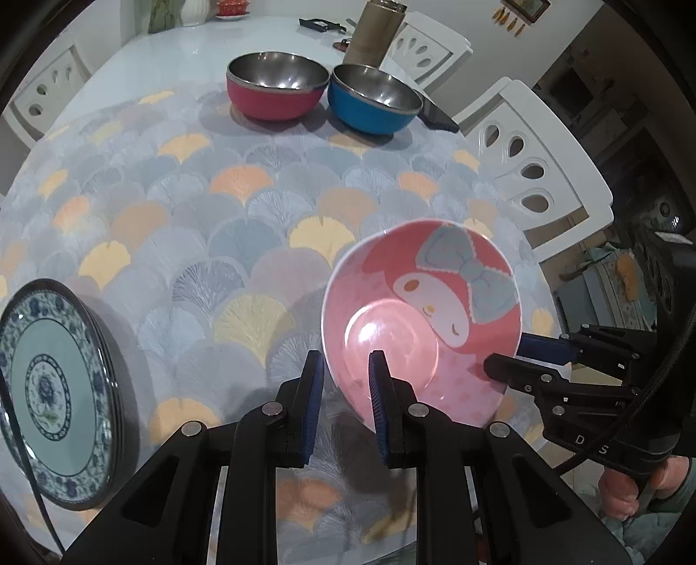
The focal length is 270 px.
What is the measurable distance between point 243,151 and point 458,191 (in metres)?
0.261

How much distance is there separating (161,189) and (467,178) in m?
0.372

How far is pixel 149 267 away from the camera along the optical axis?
0.543ft

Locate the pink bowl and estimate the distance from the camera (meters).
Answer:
(426,322), 0.207 meters

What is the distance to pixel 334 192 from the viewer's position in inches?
9.54

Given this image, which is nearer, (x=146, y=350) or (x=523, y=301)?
(x=146, y=350)

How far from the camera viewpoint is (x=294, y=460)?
67mm

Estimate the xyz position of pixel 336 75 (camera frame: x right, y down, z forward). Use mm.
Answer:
(-10, -259, 246)

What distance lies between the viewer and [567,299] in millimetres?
1413

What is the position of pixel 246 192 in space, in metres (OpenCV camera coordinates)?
(-0.087, -0.087, 0.214)

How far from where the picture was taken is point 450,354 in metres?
0.195

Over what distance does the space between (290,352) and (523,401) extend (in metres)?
0.248

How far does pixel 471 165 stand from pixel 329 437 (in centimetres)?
40.0

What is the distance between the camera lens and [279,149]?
9.60 inches

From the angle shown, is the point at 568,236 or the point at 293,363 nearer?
the point at 293,363

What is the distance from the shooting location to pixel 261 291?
7.40 inches

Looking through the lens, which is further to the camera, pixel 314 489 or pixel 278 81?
pixel 278 81

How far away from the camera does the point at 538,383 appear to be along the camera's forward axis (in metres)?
0.113
